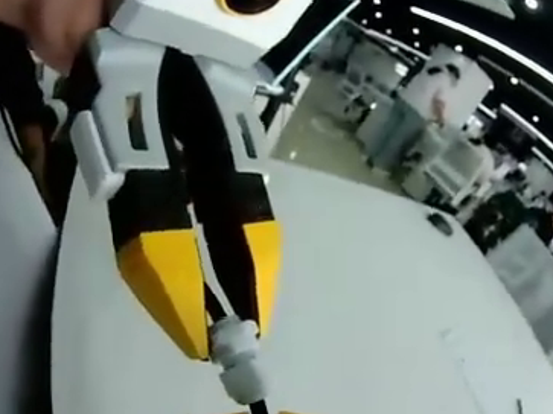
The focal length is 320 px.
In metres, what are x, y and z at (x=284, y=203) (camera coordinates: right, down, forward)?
(0.014, -0.007, 0.573)

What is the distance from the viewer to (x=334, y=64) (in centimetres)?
506.9

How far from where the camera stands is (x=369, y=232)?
64.6cm

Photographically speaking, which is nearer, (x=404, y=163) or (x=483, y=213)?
(x=483, y=213)

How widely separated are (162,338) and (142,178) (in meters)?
0.228

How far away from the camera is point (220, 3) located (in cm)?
11.0

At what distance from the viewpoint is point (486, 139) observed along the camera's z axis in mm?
3197

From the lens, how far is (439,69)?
411.0 cm

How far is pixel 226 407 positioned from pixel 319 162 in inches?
115.10

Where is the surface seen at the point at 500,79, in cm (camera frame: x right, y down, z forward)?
(357.8, -219.7, 397.5)

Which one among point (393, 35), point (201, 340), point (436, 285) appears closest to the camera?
point (201, 340)

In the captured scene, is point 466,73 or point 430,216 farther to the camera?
point 466,73

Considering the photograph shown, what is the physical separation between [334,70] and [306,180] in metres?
5.062

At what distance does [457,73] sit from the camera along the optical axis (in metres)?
4.008

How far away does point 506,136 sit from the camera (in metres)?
3.092

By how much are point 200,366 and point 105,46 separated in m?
0.270

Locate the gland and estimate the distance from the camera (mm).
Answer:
(235,350), 101 mm

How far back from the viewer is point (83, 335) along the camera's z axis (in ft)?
0.767
